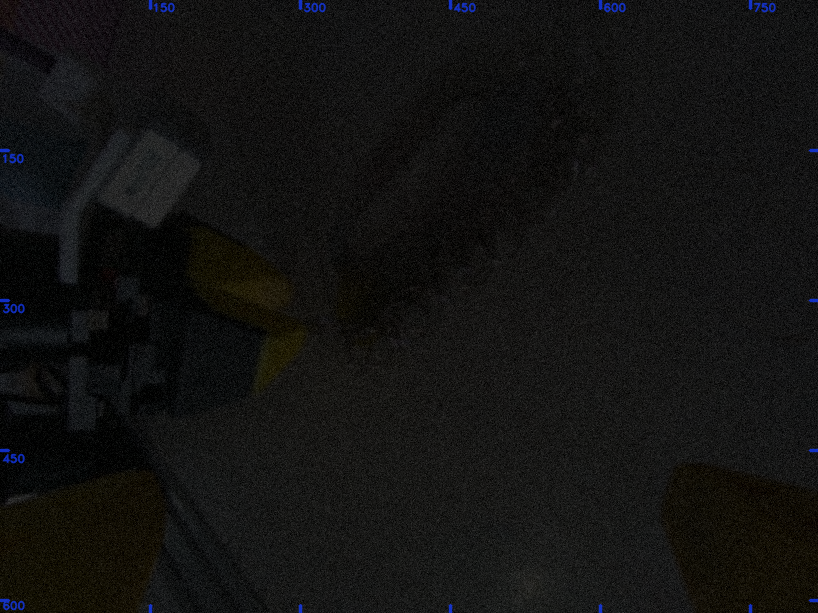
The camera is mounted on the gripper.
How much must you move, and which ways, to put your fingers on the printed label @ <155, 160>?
9.2 centimeters to the left, 4.1 centimeters up and 11.9 centimeters forward, gripper frame.
